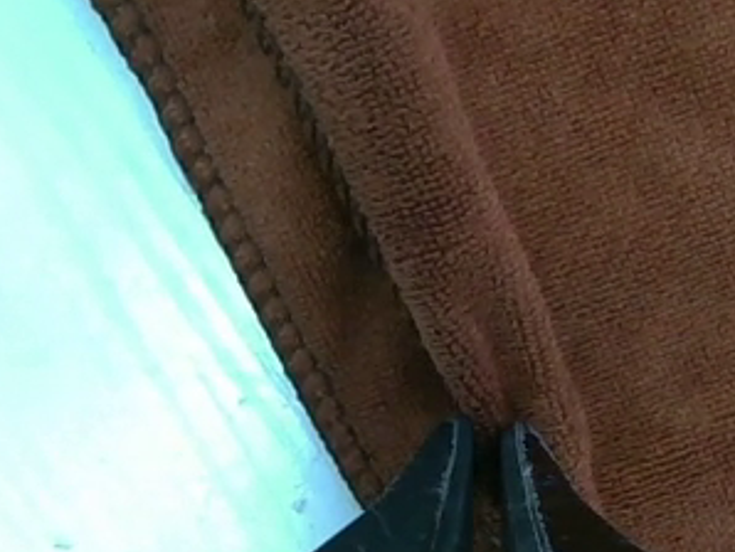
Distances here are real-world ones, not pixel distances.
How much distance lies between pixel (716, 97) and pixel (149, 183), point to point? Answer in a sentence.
Between pixel (716, 97) and pixel (149, 183), the distance is 8.5 cm.
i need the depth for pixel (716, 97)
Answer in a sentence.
The depth at pixel (716, 97) is 13.8 cm.
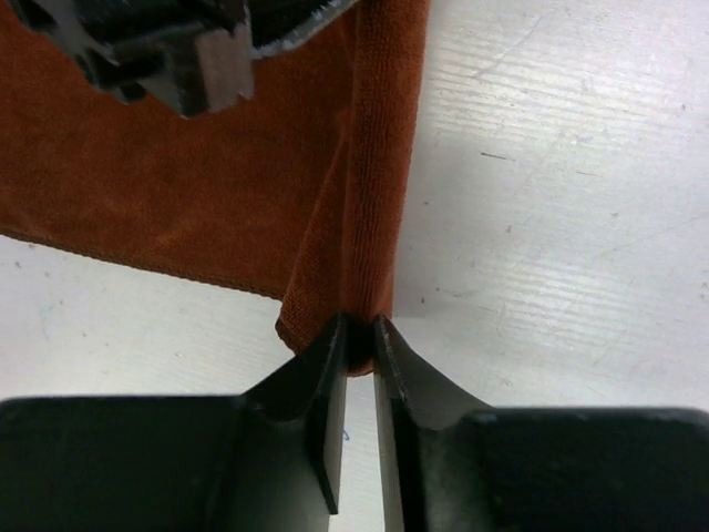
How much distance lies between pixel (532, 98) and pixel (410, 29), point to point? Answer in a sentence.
Between pixel (532, 98) and pixel (410, 29), the distance is 5.4 cm.
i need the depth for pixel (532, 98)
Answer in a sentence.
The depth at pixel (532, 98) is 16.2 cm.
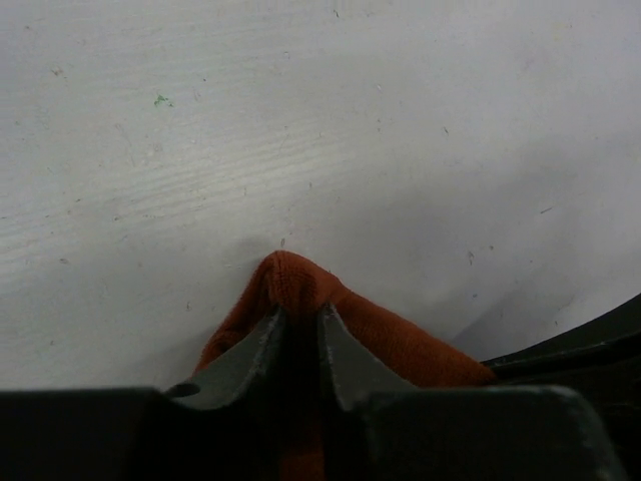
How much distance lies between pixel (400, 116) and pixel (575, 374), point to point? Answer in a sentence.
Between pixel (400, 116) and pixel (575, 374), the distance is 12.8 cm.
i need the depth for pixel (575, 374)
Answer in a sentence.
The depth at pixel (575, 374) is 12.8 cm.
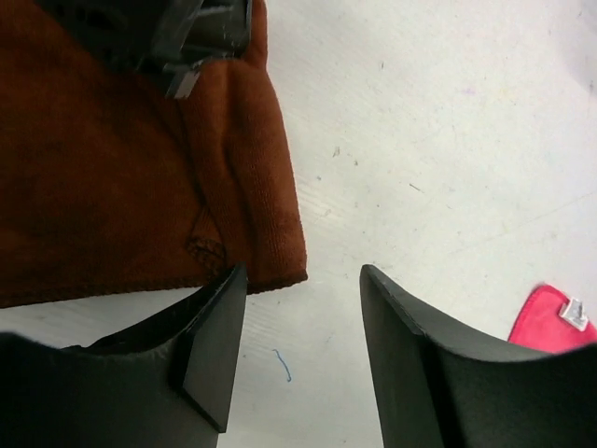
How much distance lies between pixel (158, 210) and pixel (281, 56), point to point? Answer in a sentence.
Between pixel (158, 210) and pixel (281, 56), the distance is 11.0 cm.
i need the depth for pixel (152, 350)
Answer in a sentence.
The depth at pixel (152, 350) is 6.4 cm.
